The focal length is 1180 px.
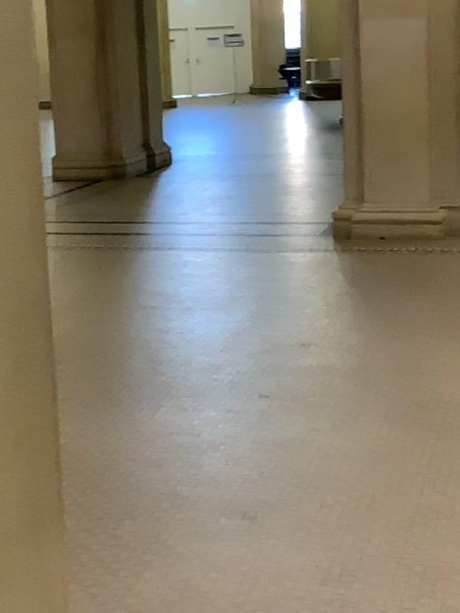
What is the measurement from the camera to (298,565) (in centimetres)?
370

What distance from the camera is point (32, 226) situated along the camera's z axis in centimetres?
192

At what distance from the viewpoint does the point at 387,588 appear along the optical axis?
353 cm

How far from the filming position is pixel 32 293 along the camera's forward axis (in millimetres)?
1947

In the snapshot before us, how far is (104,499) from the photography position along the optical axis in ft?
13.9

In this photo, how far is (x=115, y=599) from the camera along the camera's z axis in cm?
352
